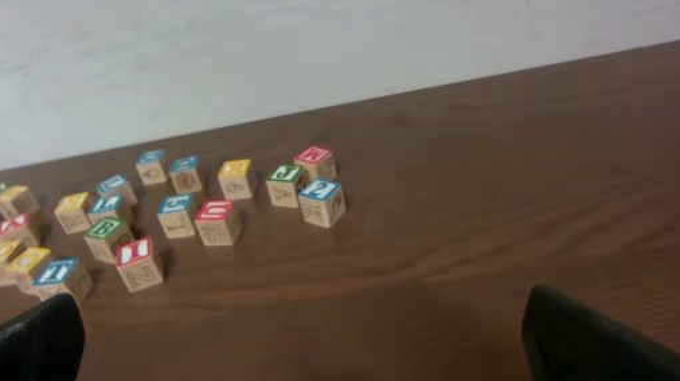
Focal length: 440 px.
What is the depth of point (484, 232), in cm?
34.0
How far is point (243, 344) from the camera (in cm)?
29.7
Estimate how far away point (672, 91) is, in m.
0.46
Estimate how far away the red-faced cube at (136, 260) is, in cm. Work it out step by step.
Real span ≈ 4.1 cm
Opposite edges: (130, 242), (147, 288)
Apparent span = √((147 − 130)² + (288 − 242)²) = 49 px
Distance = focal length × real span / apparent span = 440 × 4.1 / 49 = 36.8 cm
